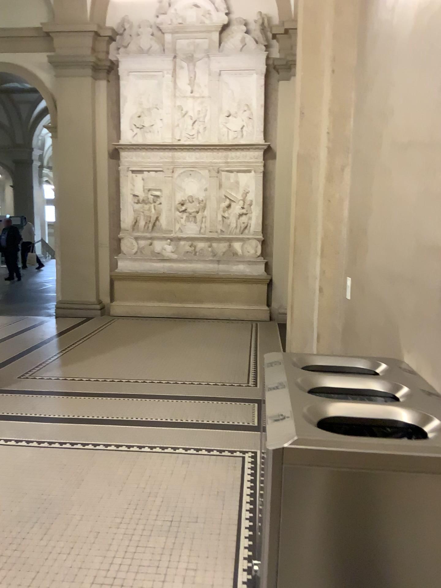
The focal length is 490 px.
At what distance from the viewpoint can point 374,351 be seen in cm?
251

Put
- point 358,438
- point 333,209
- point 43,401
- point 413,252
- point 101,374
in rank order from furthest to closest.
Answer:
point 101,374 > point 43,401 > point 333,209 > point 413,252 > point 358,438

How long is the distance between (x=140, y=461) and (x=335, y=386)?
1.94 m

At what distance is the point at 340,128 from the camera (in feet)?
10.9

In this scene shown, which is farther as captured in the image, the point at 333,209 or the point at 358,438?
the point at 333,209

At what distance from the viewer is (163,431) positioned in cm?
366

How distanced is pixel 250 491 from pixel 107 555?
873mm

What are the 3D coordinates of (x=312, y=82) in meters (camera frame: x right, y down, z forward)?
(0.64, -1.48, 3.45)

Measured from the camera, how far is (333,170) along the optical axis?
3.38 meters

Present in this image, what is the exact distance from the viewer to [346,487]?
1.19 metres

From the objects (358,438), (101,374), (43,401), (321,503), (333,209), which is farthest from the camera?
(101,374)

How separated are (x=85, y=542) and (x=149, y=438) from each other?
1.18m

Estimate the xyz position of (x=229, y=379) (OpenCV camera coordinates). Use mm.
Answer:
(81, 848, 4789)

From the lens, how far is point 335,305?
347cm

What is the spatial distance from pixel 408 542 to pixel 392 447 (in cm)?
22

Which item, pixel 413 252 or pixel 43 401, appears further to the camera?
pixel 43 401

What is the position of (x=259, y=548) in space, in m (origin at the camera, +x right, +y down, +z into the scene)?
(0.17, 1.13, 2.16)

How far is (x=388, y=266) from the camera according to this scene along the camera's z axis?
7.52 feet

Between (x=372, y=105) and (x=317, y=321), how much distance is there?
1555 mm

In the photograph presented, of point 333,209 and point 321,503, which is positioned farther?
point 333,209

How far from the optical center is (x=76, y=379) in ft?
15.5

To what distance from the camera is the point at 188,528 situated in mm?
2514

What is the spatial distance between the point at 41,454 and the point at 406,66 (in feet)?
10.3
